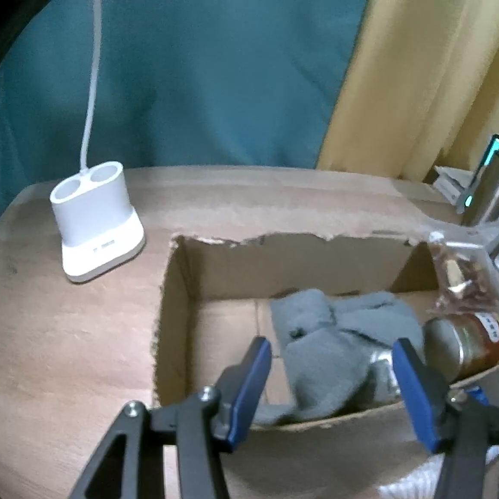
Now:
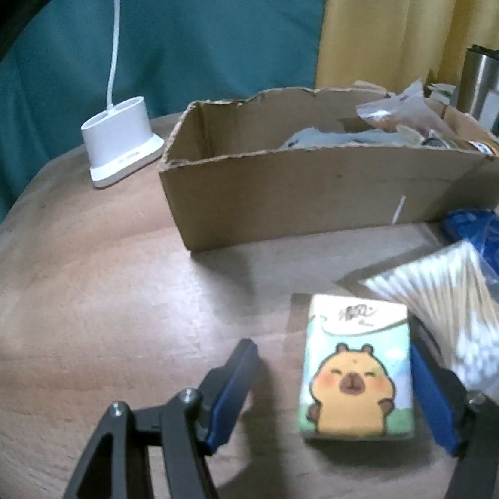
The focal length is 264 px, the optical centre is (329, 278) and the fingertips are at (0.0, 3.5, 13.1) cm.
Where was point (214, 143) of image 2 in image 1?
[200, 281]
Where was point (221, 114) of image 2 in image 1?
[210, 252]
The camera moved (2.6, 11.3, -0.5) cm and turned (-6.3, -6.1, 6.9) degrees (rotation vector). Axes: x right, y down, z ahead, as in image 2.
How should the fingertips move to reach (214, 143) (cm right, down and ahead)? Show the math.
In image 1: (200, 281)
Lens distortion: too large to triangulate
Estimated depth ≈ 19.8 cm
Right of the camera ≈ -10.4 cm
Down from the camera ≈ -12.1 cm
From the fingertips = (right, down, depth) - fingertips = (-10.4, -12.1, 19.8) - (0.0, 3.5, 13.1) = (-10.4, -15.6, 6.7) cm
Between the fingers? no
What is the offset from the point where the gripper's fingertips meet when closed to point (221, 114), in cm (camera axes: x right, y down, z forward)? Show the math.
In image 1: (210, 252)
Lens distortion: too large to triangulate
Estimated depth ≈ 18.0 cm
Right of the camera ≈ -9.3 cm
Down from the camera ≈ -14.0 cm
From the fingertips = (right, down, depth) - fingertips = (-9.3, -14.0, 18.0) - (0.0, 3.5, 13.1) = (-9.3, -17.5, 4.9) cm
Between the fingers? no
